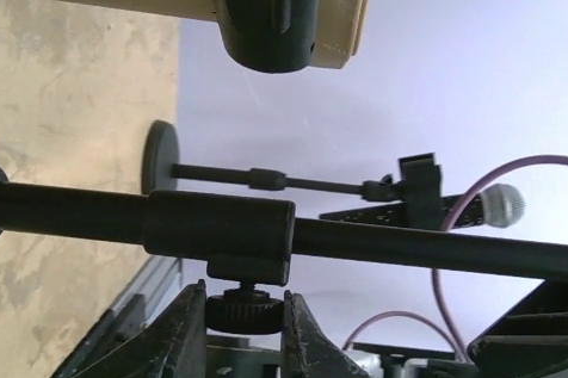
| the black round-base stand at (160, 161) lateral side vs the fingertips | left |
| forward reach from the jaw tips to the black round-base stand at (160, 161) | 33.4 cm |
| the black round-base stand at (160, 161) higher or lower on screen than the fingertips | higher |
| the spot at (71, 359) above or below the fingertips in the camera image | below |
